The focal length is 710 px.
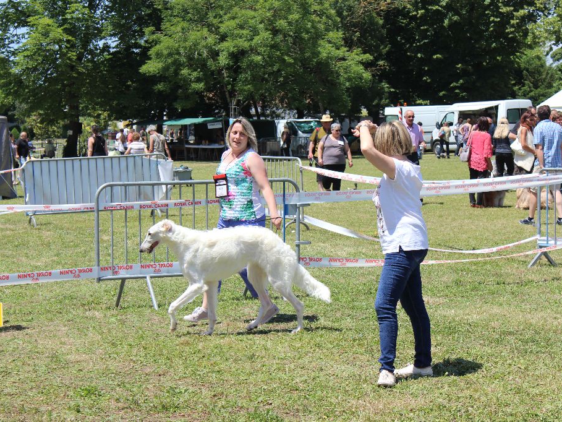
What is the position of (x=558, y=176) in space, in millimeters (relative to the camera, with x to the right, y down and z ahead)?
(3261, -403, 8378)

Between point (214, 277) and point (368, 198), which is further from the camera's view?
point (368, 198)

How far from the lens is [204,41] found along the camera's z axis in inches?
1552

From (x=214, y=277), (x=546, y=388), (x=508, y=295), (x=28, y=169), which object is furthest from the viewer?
(x=28, y=169)

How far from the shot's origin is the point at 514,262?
926 centimetres

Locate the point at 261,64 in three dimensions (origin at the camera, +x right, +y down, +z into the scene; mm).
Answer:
(-1053, -7818, 38036)

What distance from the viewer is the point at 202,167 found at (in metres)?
33.1

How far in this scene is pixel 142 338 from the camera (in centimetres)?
607

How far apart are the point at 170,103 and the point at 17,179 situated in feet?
83.0

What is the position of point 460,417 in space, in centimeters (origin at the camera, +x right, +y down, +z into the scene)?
(107, 123, 425)

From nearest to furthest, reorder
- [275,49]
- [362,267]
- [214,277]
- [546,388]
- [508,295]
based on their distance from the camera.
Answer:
[546,388] → [214,277] → [508,295] → [362,267] → [275,49]

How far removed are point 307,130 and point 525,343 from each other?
111 ft

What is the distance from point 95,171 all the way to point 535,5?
1721 inches

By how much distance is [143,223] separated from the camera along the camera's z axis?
1395 centimetres

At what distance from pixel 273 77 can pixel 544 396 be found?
36359mm

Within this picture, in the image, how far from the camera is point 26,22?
42.6 metres

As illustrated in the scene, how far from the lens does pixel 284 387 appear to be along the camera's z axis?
484cm

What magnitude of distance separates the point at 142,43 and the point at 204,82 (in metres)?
8.29

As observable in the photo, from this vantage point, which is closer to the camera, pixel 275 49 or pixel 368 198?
pixel 368 198

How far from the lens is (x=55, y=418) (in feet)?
14.3

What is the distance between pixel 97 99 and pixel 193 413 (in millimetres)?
42144

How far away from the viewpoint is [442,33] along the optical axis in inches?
2023

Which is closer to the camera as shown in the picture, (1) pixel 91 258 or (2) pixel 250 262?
(2) pixel 250 262
